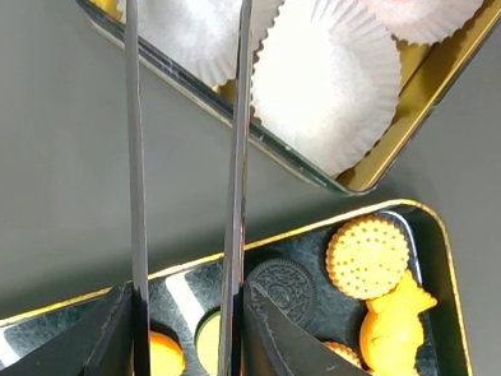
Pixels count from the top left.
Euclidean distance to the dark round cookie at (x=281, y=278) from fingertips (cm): 14.8
